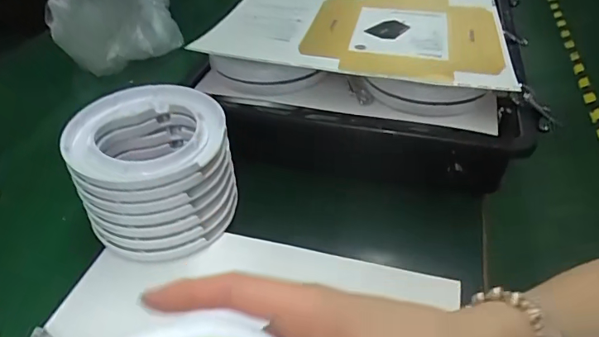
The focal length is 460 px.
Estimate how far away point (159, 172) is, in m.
0.373
